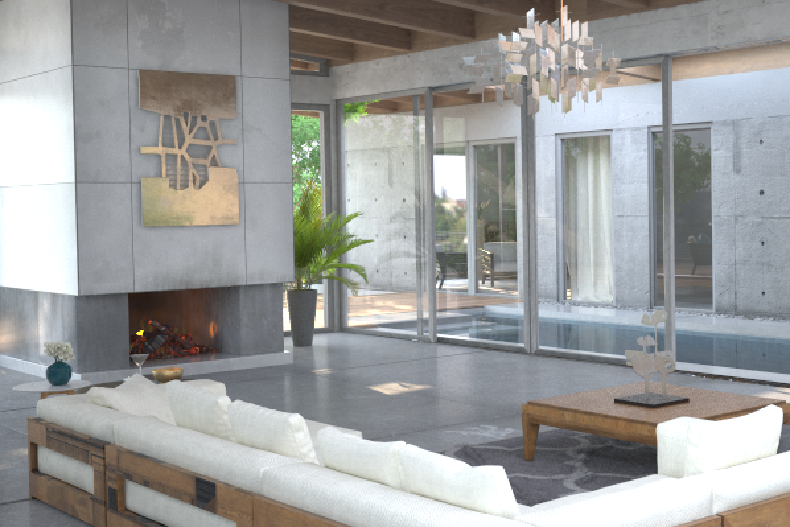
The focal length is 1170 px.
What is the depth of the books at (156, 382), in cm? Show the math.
Opposite edges: (122, 382), (182, 380)
Actual size ~ 36.1 cm
Apparent size = sqrt((182 - 122)**2 + (382 - 380)**2) = 60 px
Depth = focal length * actual size / apparent size = 1170 * 36.1 / 60 = 704.0 cm
